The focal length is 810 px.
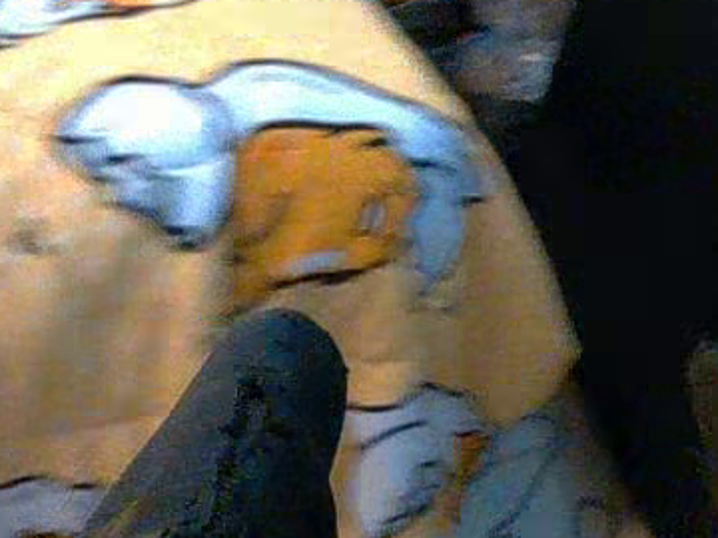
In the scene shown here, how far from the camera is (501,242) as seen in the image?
653mm

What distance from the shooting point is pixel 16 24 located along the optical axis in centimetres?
58.3

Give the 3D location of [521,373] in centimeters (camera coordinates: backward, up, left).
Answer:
(-72.7, -9.5, -14.9)

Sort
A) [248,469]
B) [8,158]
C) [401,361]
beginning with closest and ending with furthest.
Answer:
1. [248,469]
2. [8,158]
3. [401,361]

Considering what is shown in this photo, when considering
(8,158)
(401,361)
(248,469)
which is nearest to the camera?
(248,469)

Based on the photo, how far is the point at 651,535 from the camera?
96.8 centimetres

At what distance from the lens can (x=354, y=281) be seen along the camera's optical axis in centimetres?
57.7

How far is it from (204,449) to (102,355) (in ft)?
1.609

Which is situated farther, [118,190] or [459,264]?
[459,264]

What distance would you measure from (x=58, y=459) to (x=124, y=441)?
0.044 metres

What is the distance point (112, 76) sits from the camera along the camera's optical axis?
1.805 feet

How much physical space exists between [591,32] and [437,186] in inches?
22.50

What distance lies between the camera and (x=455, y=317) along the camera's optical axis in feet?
2.103

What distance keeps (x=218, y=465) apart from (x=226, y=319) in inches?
19.34

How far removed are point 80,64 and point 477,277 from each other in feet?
1.071

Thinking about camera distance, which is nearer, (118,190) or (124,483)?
(124,483)

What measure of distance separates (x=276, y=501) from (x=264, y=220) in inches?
18.85

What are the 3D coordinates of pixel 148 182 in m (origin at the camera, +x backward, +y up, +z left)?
(-0.529, 0.055, 0.131)

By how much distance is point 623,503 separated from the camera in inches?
39.64

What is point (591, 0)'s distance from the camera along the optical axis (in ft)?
3.383

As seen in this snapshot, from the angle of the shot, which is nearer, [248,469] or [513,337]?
[248,469]

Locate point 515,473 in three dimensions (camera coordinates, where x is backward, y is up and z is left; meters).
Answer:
(-1.044, -0.268, -0.206)

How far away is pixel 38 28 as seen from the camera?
0.581m
